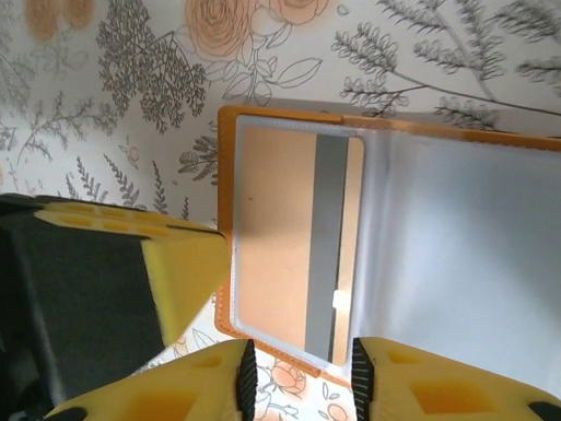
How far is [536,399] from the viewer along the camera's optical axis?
2.44 inches

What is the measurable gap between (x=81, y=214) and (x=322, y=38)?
102 millimetres

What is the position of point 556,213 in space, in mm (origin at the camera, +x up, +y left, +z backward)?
(-1, -79, -117)

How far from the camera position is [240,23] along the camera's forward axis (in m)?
0.170

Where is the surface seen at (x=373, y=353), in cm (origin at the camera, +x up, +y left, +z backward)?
(-2.7, -1.7, -8.0)

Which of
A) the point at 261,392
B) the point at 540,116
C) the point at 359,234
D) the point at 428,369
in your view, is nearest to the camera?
the point at 428,369

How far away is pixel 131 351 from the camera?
132mm

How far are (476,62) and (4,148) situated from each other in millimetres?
327

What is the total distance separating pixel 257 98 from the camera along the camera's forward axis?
0.565 ft

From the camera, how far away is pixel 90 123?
24.7 centimetres

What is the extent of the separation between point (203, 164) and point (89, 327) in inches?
3.66

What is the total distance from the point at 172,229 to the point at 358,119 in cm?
7.6

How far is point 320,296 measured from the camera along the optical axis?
16.1 centimetres

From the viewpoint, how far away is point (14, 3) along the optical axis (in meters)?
0.273

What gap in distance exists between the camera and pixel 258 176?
0.555 ft

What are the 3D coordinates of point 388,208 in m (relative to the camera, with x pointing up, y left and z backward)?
(0.001, -0.037, -0.146)

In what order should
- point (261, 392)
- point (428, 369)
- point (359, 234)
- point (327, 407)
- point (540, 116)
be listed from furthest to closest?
point (261, 392)
point (327, 407)
point (359, 234)
point (540, 116)
point (428, 369)

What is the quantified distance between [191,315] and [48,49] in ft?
0.680

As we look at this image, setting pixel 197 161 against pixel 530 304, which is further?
pixel 197 161

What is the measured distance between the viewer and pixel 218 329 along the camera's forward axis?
213mm

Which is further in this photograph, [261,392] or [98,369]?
[261,392]

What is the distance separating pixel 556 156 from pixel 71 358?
0.486 ft

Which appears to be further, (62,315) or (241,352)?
(62,315)
